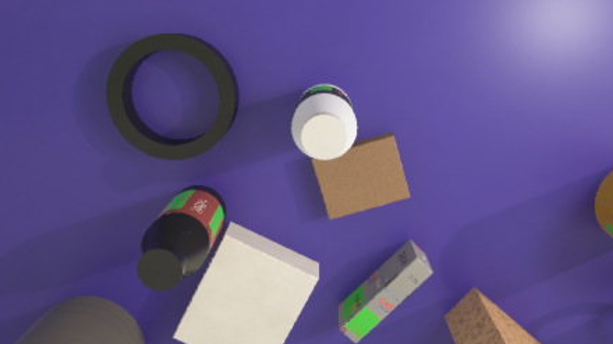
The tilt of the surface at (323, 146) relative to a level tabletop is 0°.
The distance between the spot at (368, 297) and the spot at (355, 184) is 96 millimetres.
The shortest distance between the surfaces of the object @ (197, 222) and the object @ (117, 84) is 28 millimetres.
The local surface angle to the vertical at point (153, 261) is 90°.
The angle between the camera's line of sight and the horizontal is 76°.
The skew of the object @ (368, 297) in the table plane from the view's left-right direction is 46°.
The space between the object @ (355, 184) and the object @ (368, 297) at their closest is 43 millimetres.
